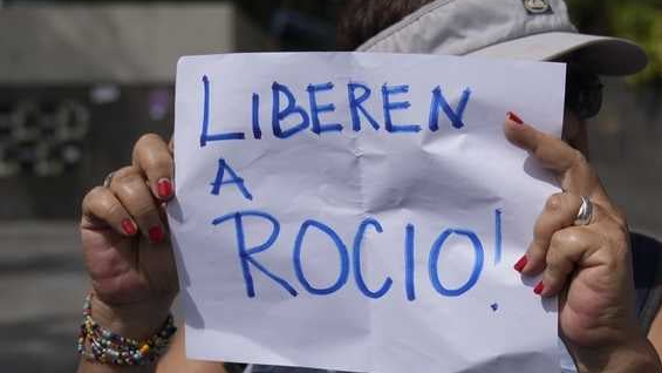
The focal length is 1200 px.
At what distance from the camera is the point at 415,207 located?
1617mm

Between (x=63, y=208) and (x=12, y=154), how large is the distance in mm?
1038

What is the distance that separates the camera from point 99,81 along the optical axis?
55.4 ft

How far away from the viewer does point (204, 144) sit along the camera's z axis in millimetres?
1684

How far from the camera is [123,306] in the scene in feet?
5.61

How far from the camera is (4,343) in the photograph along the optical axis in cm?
790

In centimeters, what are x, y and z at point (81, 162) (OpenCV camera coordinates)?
(-351, -34, 1691)

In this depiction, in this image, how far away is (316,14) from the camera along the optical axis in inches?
1942

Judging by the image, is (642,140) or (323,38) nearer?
(642,140)

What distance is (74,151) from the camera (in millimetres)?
16878

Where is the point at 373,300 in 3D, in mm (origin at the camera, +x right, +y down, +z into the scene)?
(58, 158, 1650)

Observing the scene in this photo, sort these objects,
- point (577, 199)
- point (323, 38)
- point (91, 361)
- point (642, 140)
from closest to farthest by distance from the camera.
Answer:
point (577, 199) → point (91, 361) → point (642, 140) → point (323, 38)

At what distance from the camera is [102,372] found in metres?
1.74

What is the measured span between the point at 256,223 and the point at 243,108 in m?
0.16

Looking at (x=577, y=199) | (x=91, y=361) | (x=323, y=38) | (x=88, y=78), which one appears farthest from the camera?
(x=323, y=38)

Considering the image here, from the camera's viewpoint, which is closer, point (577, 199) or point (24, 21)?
point (577, 199)

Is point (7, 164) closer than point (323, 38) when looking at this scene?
Yes

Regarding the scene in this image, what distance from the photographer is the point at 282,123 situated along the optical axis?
1653mm

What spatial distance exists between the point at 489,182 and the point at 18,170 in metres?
16.1

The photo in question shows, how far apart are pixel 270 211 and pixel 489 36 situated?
1.30ft

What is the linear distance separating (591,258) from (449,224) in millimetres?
222

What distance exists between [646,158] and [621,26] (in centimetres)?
158

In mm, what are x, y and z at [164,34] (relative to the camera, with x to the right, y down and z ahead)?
(-2365, -2156, 17114)
